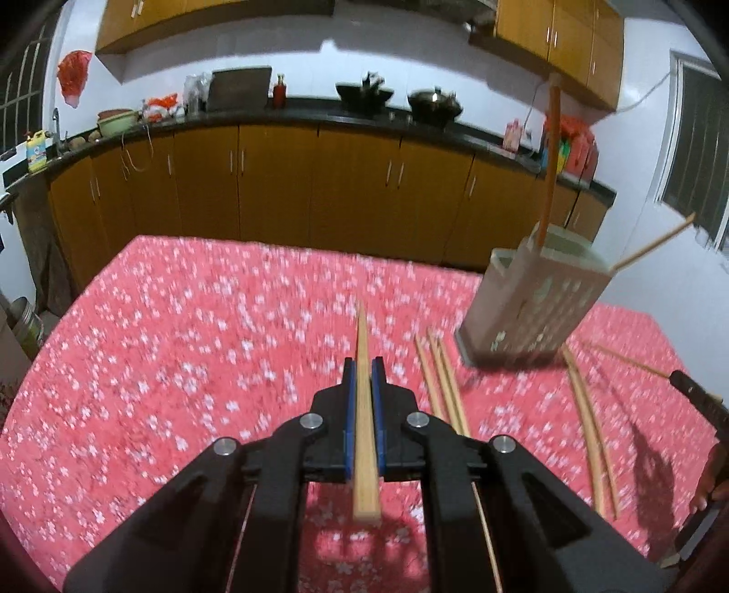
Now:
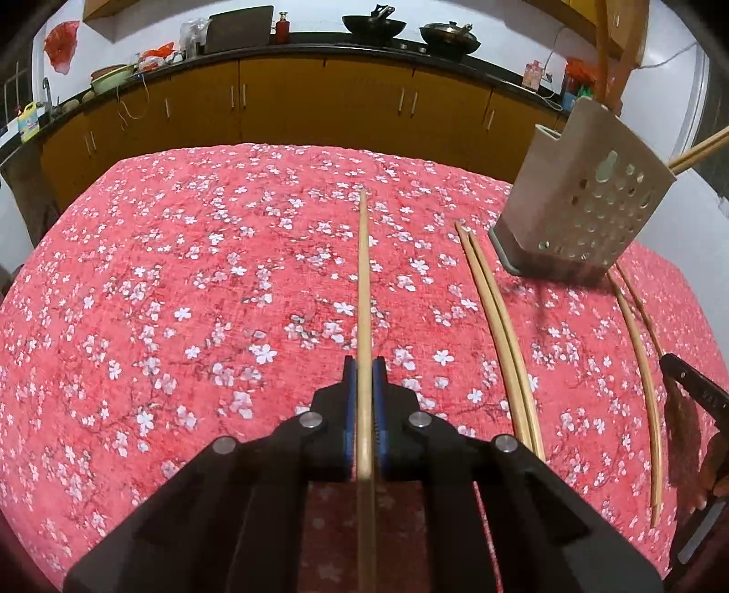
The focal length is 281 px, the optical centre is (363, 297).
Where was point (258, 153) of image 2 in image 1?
[268, 257]
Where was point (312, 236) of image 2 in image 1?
[321, 348]
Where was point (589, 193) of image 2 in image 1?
[529, 309]
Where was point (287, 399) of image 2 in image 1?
hidden
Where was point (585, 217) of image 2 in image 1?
[528, 325]
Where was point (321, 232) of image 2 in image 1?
[327, 345]
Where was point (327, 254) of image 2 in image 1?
[332, 364]
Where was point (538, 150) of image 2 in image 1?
[490, 277]
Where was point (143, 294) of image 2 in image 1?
[195, 388]
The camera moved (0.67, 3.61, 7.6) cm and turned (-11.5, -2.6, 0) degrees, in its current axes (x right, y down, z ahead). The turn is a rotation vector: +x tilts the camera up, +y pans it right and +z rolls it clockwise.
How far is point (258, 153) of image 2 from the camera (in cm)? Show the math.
Match in image 1: (268, 257)
Lens distortion: too large to triangulate
Estimated depth ≈ 26.3 cm
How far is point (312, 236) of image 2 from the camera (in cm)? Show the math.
Match in image 1: (321, 348)
Lens distortion: small
Corrected for the turn = (321, 348) rotated by (11.5, 2.6, 0) degrees = (335, 291)
Parallax in y = 291 - 236 = 55 px
Pixels from centre = 291 - 297 = -6 px
Depth = (focal length · move down - pixels from centre · move ahead) / parallax = (281 · 3.61 - (-6) · 7.6) / 55 = (1014.41 - (-45.6)) / 55 = 1060.01 / 55 = 19.3 cm
